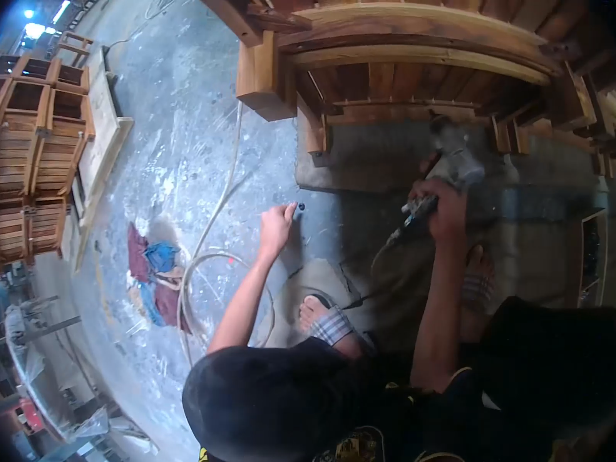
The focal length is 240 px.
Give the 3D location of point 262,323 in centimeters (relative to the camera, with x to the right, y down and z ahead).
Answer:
(-13.1, 26.7, 63.6)

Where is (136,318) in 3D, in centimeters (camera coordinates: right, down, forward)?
(-79.4, 40.4, 82.1)

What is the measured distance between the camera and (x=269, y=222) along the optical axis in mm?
493

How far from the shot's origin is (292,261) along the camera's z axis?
0.597 metres

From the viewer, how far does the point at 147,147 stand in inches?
27.72

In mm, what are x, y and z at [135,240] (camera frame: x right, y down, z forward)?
(-682, 36, 751)

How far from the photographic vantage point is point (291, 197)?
0.582 m

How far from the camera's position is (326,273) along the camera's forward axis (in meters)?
0.556

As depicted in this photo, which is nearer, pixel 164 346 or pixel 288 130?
pixel 288 130

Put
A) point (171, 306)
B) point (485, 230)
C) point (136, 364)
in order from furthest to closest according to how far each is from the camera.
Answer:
point (136, 364) > point (171, 306) > point (485, 230)

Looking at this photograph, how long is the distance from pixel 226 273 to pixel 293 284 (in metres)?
0.215

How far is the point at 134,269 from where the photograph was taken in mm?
766

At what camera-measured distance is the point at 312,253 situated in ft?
1.910

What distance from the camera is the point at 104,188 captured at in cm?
80.5

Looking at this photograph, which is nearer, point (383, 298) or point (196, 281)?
point (383, 298)

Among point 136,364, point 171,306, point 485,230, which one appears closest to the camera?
point 485,230

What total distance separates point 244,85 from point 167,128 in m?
0.662

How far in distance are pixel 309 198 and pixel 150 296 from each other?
2.429ft

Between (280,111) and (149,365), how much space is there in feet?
4.154

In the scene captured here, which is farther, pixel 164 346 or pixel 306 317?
pixel 164 346

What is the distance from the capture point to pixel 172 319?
0.735 m

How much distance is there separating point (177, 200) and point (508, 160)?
3.198ft

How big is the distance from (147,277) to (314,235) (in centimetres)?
66.5
